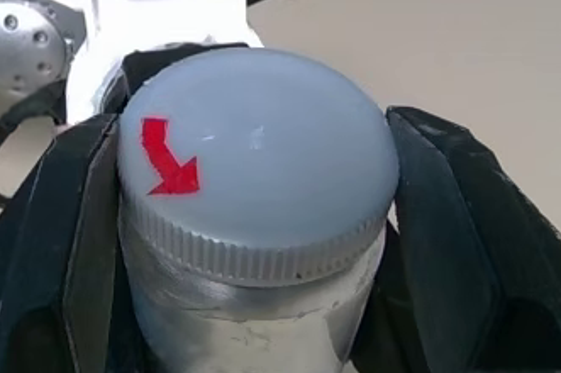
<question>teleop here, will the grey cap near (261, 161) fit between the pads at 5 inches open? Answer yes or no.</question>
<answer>yes</answer>
